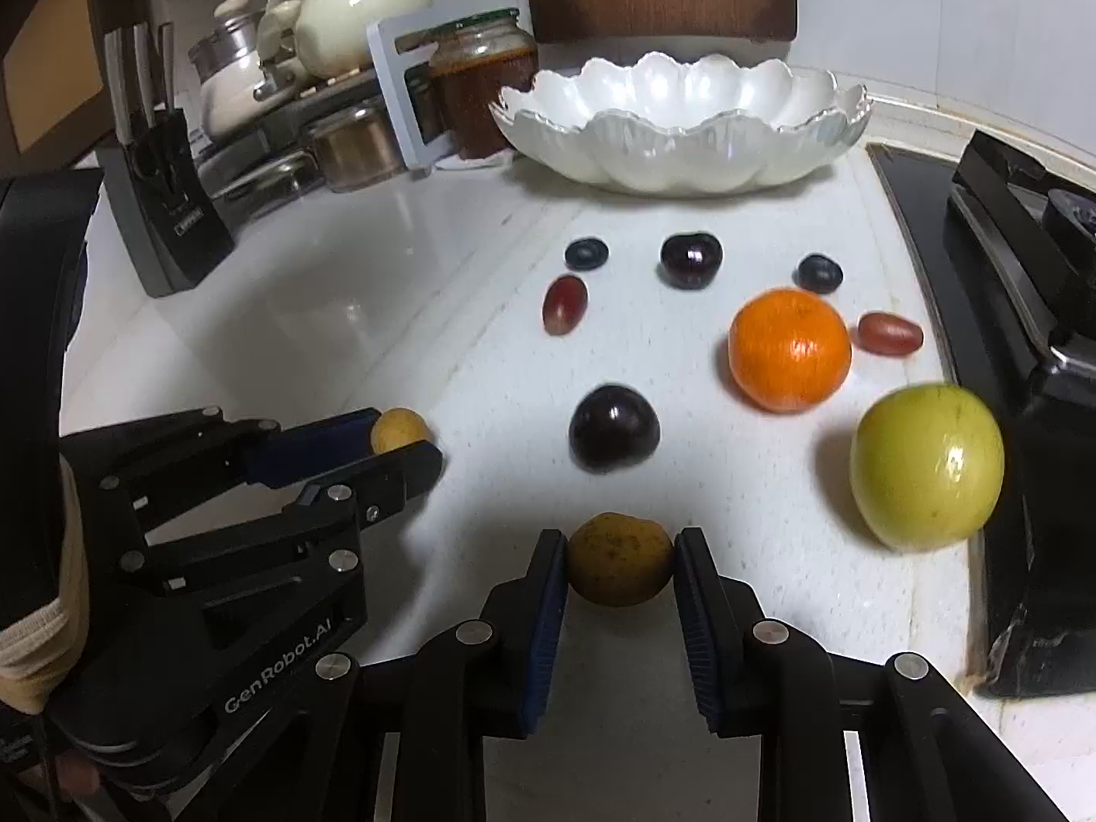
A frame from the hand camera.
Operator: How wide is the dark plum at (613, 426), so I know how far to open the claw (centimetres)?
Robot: 2.9cm
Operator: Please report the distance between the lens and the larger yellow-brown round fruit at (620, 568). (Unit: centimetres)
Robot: 10.6cm
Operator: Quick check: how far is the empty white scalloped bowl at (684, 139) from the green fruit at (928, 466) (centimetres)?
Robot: 19.8cm
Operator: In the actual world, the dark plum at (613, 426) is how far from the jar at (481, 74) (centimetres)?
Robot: 36.1cm
